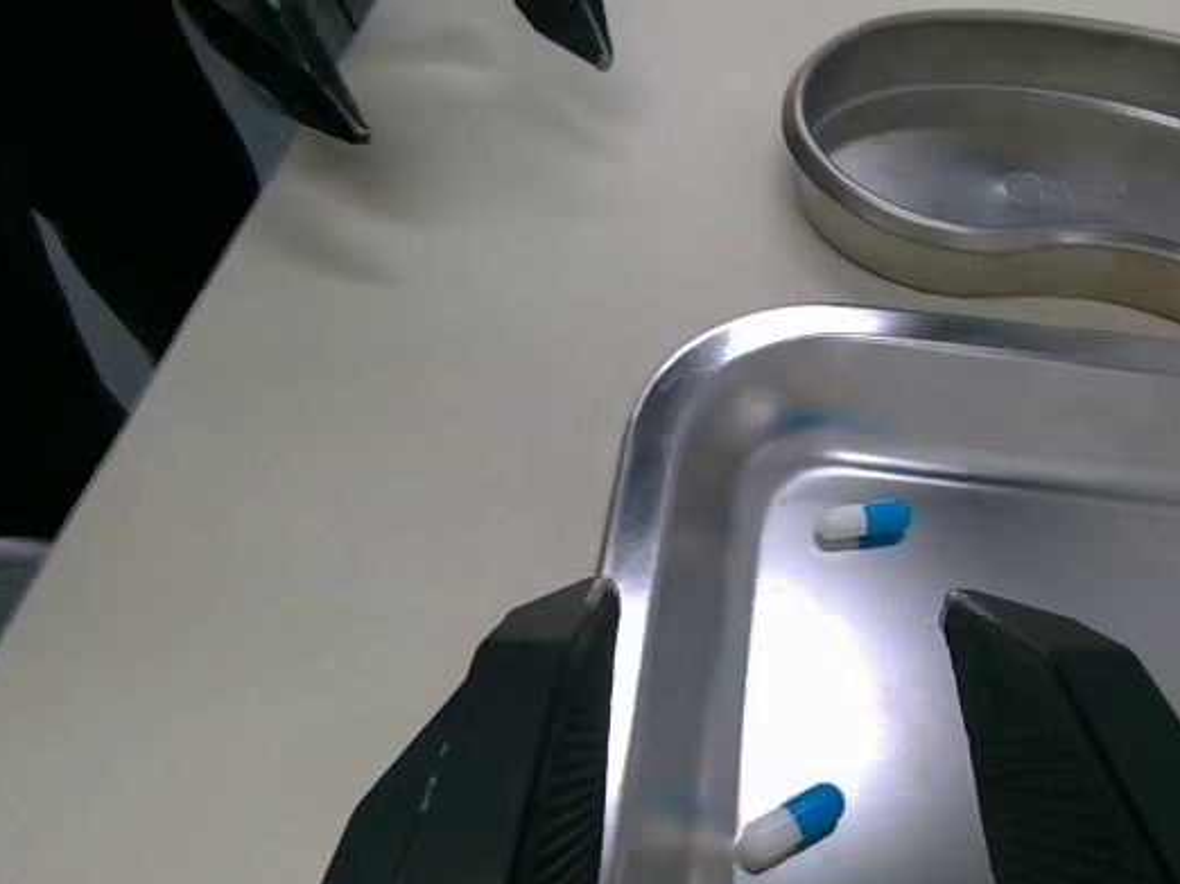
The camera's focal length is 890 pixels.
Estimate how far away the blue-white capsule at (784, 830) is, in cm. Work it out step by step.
Physical size ≈ 2.2 cm
Edges: (738, 857), (843, 798)
Size in the image = √((843 - 738)² + (857 - 798)²) = 120 px
Distance from the camera = focal length × physical size / size in the image = 890 × 2.2 / 120 = 16.3 cm
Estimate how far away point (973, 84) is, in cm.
28.2
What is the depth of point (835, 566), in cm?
19.5
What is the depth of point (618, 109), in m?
0.28
